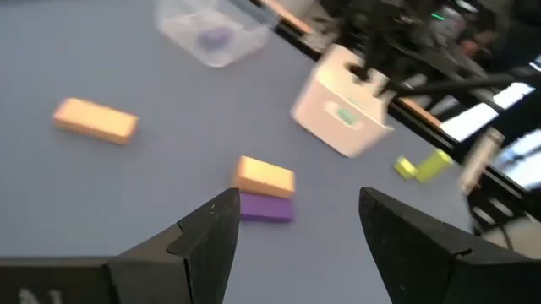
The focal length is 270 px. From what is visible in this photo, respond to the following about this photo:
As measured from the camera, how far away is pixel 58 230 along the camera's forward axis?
19.7 centimetres

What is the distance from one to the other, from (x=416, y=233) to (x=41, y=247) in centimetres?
23.2

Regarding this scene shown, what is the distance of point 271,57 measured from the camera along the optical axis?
52.3 cm

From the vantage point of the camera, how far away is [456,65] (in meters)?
0.362

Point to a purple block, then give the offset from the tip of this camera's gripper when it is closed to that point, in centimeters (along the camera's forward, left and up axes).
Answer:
(266,207), offset (17.3, 1.6, -3.5)

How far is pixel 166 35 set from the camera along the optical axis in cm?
41.0

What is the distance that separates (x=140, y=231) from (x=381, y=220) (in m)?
0.202

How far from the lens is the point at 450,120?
0.731m

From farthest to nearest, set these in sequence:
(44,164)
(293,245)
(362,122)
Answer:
(362,122) > (293,245) > (44,164)

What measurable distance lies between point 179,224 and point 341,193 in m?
0.323

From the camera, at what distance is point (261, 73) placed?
18.50 inches

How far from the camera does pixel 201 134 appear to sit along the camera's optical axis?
0.321 metres

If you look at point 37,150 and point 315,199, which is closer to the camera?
point 37,150

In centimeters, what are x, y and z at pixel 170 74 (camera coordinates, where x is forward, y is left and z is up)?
(36.1, 13.5, 10.6)

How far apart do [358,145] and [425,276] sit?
361 millimetres

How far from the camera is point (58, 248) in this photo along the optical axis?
0.190 metres

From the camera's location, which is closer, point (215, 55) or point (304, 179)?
point (304, 179)

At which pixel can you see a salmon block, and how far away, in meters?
(265, 176), 0.289 meters

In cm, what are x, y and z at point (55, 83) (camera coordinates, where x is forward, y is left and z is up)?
(27.3, 21.9, 7.2)
